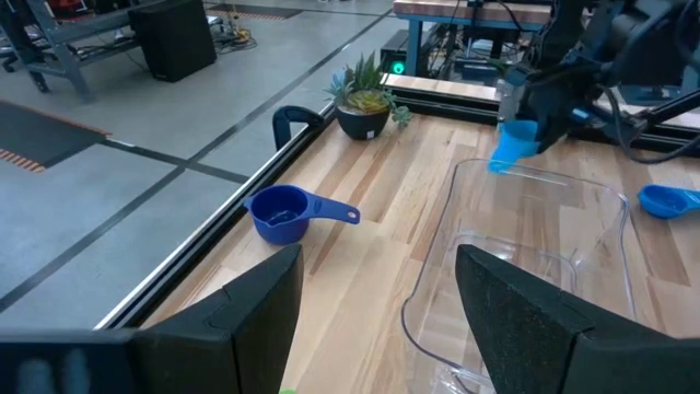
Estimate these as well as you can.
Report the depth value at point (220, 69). Estimated at 3.52 m.
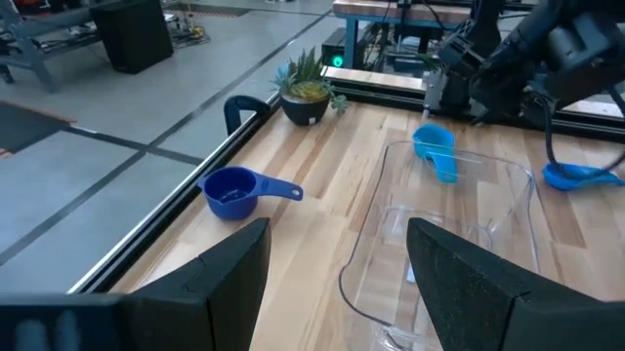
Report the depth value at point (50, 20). Estimated at 2.74 m.
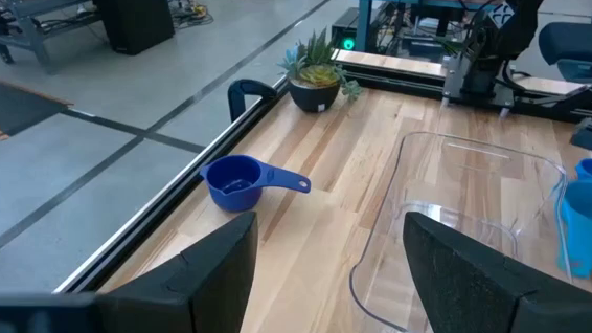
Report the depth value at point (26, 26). Estimated at 2.91 m.
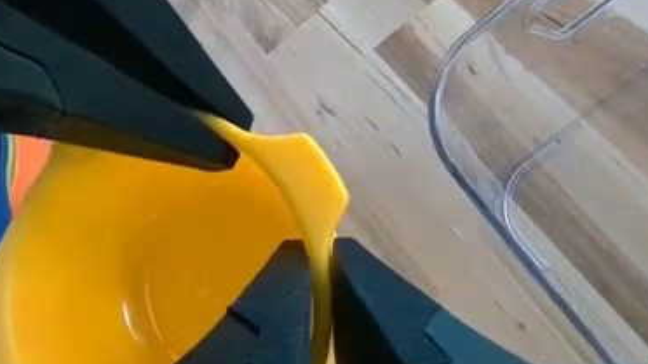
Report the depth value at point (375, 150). Estimated at 0.27 m.
